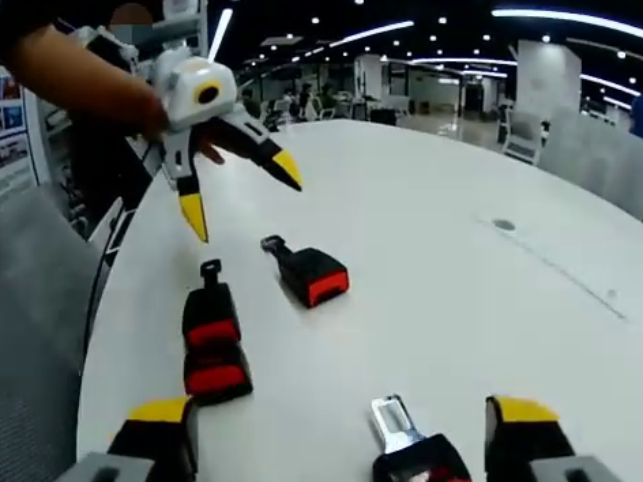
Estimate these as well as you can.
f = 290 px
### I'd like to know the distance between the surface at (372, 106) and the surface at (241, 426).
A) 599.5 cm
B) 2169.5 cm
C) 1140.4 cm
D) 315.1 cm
A

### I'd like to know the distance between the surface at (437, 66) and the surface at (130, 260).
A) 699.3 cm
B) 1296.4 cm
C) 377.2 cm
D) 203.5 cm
A

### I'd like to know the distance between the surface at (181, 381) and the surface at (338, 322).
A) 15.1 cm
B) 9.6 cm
A

